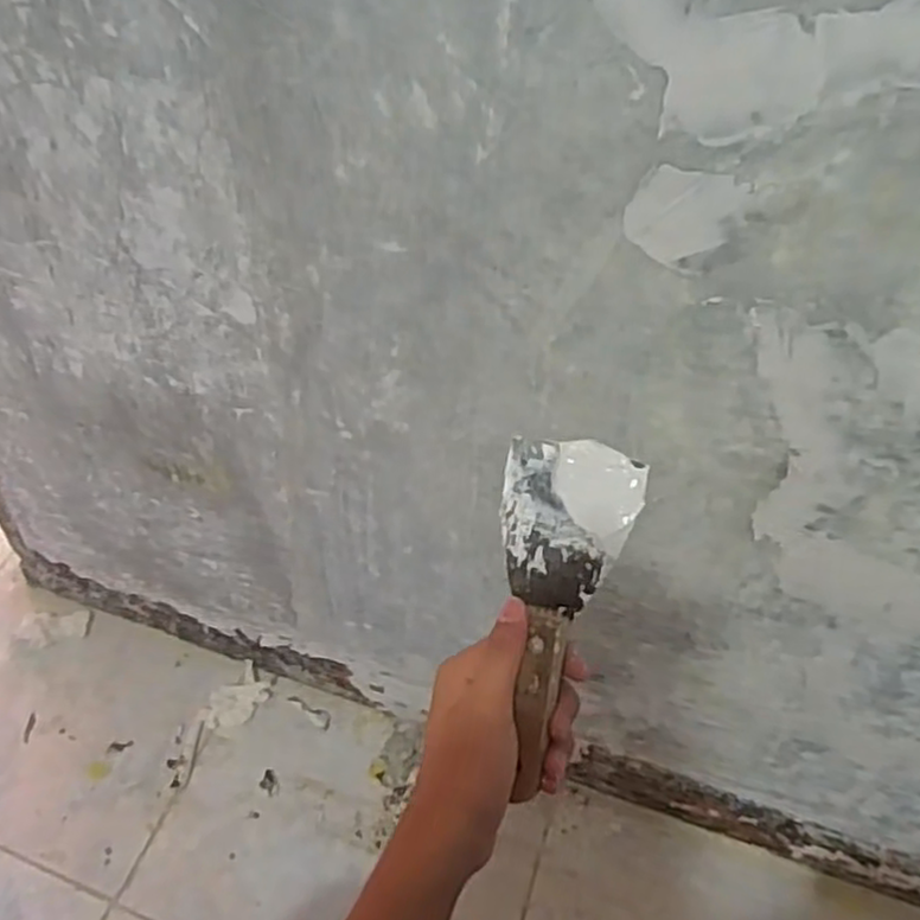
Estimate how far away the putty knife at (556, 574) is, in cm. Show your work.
Opposite edges: (571, 439), (530, 799)
Physical span parallel to the image plane ≈ 19.9 cm
Span in the image = √((571 - 530)² + (799 - 439)²) = 362 px
Focal length ≈ 840 px
Depth = focal length × physical span / span in the image = 840 × 19.9 / 362 = 46.2 cm
